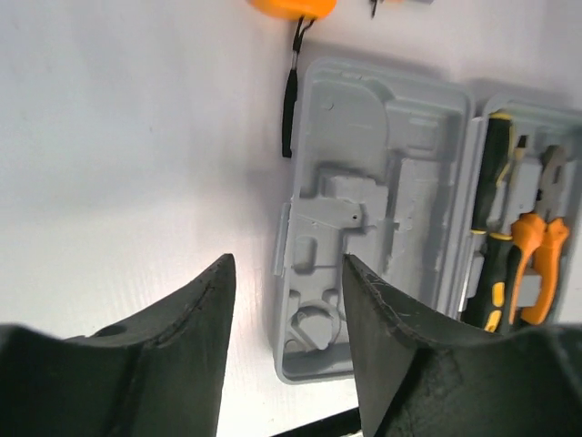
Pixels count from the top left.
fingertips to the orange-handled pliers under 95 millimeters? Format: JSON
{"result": false}
